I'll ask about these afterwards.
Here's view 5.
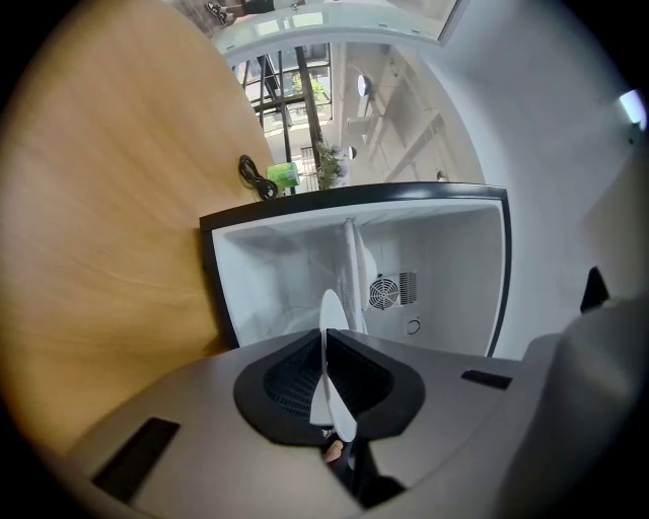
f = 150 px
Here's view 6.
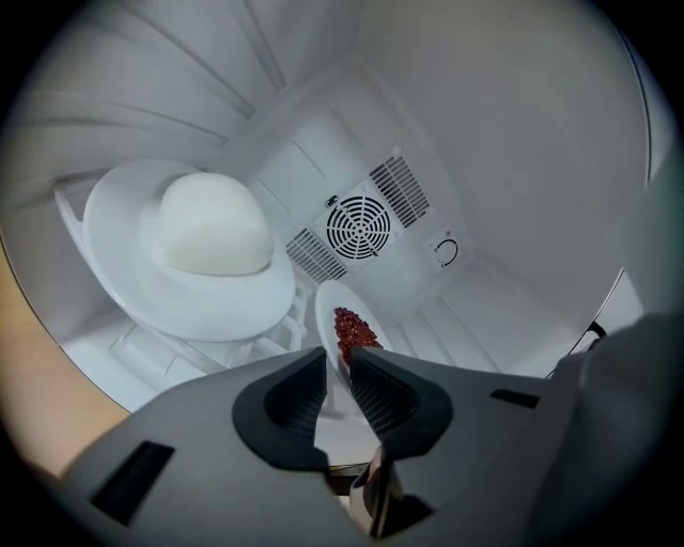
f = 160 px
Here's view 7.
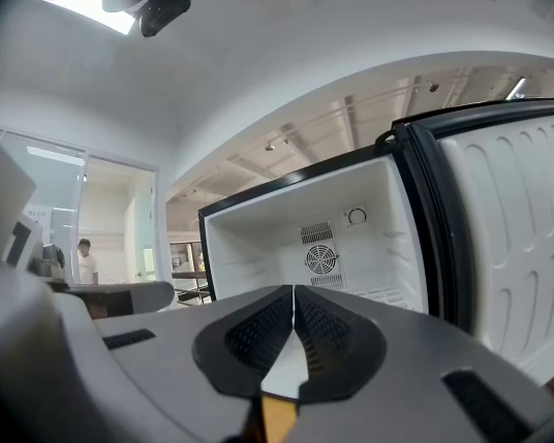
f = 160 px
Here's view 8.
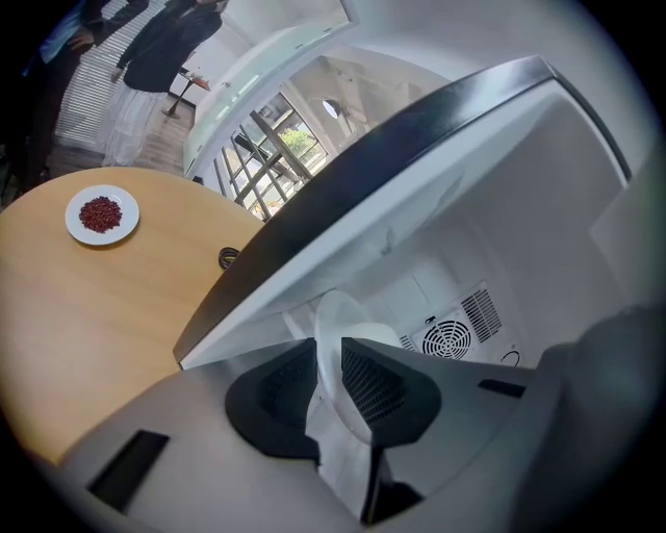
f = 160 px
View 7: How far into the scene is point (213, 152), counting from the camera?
146.8 cm
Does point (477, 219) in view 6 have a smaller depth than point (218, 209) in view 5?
yep
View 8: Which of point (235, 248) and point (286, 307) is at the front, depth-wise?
point (286, 307)
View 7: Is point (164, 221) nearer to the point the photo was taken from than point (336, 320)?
nope
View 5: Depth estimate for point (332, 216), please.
17.0 cm
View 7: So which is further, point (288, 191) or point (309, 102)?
point (309, 102)
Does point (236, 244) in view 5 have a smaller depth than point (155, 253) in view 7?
yep
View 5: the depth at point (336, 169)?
53.8 cm
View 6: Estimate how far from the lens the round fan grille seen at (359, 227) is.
18.7 cm
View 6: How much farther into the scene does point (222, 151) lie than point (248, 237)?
3.8 cm
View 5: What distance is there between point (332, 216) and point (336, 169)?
46.6 cm
